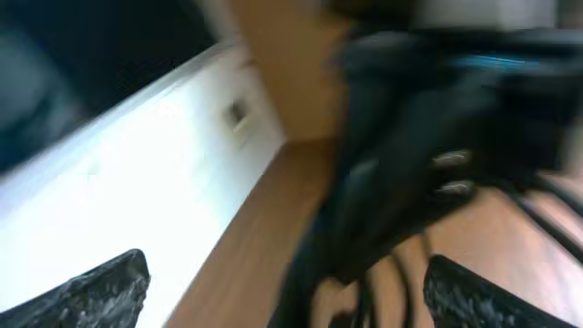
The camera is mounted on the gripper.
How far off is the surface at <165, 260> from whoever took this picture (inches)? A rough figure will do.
25 inches
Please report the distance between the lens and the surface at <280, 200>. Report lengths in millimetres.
815 millimetres
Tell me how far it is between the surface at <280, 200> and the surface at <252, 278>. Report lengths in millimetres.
238 millimetres
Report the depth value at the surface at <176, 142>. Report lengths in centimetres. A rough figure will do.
68 centimetres
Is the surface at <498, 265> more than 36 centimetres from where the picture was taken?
yes
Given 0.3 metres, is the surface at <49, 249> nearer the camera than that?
no
